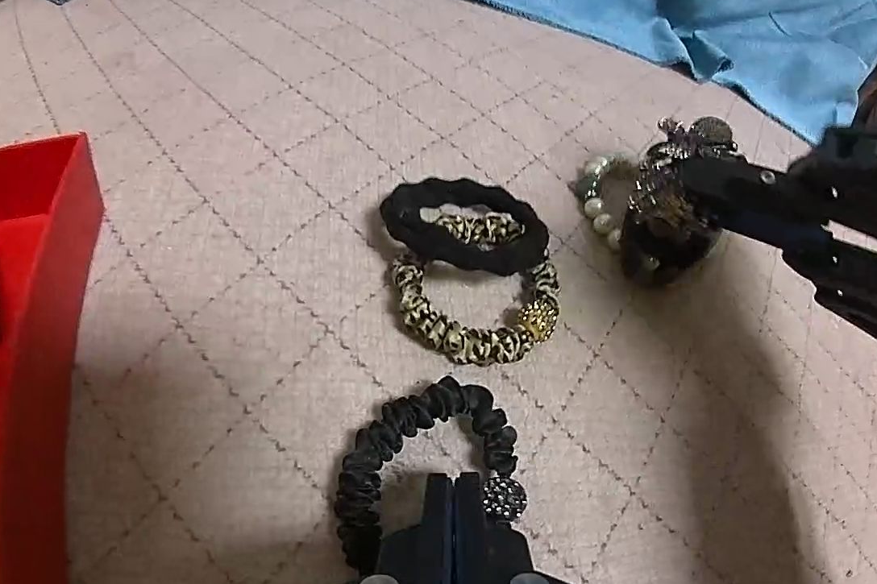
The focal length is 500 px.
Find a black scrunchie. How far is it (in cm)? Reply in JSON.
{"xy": [425, 239], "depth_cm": 14.8}
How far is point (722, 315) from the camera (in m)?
0.204
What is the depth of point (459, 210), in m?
0.181
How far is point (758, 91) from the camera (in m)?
0.376
